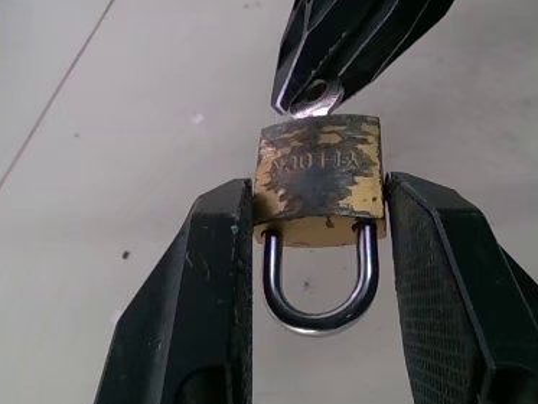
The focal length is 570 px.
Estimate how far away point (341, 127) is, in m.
0.104
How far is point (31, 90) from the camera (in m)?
0.318
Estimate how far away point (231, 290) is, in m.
0.066
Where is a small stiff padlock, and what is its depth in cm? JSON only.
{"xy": [318, 192], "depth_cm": 9.6}
